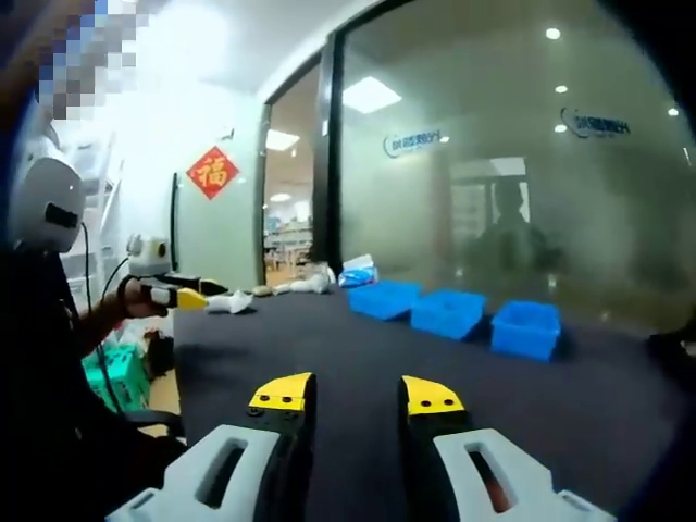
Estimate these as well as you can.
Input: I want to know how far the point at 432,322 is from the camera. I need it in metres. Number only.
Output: 0.40
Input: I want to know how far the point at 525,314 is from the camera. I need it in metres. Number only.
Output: 0.38
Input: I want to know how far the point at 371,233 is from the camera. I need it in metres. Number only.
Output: 0.90
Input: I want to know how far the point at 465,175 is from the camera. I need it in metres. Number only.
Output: 0.59
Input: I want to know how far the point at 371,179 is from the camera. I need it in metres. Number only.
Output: 0.87
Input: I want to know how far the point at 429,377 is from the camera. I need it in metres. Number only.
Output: 0.27
